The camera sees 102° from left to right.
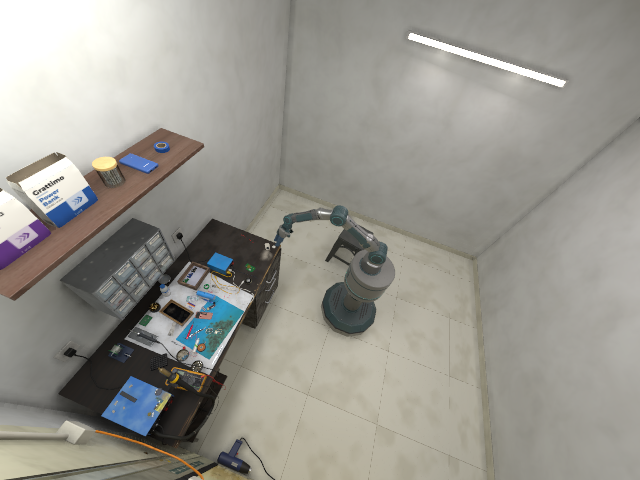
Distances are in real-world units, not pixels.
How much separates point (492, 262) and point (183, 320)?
313.1 cm

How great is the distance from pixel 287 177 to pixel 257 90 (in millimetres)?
1364

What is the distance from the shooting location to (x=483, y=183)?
2.601 meters

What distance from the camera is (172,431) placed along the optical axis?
1.262m

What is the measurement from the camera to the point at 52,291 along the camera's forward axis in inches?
42.28

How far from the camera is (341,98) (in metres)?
2.453

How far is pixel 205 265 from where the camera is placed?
6.007 ft

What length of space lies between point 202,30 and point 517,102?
2289 mm

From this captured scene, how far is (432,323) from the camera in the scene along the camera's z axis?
106.75 inches

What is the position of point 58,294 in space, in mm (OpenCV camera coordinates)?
(-1119, 233, 1103)

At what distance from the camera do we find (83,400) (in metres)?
1.274

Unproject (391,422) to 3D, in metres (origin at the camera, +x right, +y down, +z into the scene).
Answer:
(0.583, 1.487, 2.102)

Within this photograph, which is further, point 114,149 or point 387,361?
point 387,361

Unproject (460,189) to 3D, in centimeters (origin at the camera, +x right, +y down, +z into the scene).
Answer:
(148.4, -53.4, 272.5)

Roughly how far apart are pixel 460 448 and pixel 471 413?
1.001 ft

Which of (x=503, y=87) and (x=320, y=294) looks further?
(x=320, y=294)

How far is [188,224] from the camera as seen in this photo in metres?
1.831

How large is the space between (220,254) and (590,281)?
2.587m

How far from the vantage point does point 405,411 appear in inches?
85.36

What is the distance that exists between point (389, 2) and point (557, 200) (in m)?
2.199

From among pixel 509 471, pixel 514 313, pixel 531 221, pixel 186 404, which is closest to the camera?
pixel 186 404

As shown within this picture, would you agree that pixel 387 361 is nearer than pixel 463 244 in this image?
Yes

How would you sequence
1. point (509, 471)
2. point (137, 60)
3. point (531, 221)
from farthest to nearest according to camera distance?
point (531, 221)
point (509, 471)
point (137, 60)
